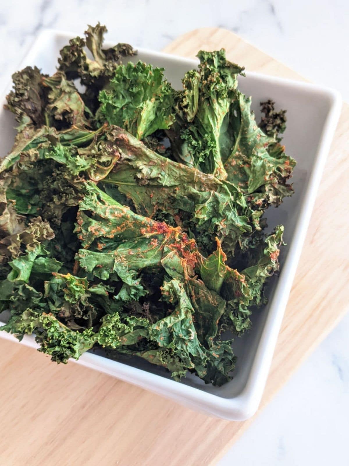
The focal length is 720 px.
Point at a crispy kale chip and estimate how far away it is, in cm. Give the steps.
Position in the image: (138, 100)
Opposite edges: (110, 84), (173, 119)
Apparent span = √((173 - 110)² + (119 - 84)²) = 72 px
Physical span ≈ 3.8 cm
Depth = focal length · physical span / apparent span = 720 · 3.8 / 72 = 38.0 cm
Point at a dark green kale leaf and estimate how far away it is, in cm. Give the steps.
Position in the image: (178, 193)
Opposite edges: (110, 143), (249, 231)
Apparent span = √((249 - 110)² + (231 - 143)²) = 165 px
Physical span ≈ 8.4 cm
Depth = focal length · physical span / apparent span = 720 · 8.4 / 165 = 36.7 cm
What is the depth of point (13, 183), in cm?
37.1
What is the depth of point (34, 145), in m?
0.378
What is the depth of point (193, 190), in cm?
35.9
